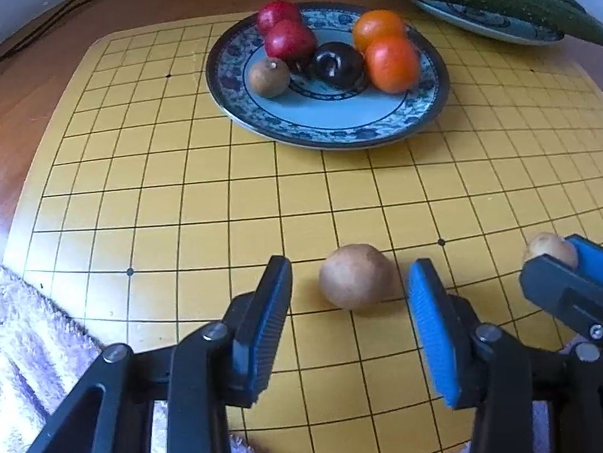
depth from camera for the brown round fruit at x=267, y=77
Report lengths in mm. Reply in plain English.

Somewhere near 171 mm.

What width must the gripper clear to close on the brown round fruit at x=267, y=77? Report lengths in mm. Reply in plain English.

Just about 23 mm.

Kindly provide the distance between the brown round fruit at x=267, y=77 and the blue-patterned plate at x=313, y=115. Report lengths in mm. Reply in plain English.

Around 33 mm, point to point.

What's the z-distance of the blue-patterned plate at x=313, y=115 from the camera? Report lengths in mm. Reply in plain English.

Somewhere near 183 mm.

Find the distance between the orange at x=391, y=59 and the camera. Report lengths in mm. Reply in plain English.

Roughly 180 mm from the viewpoint.

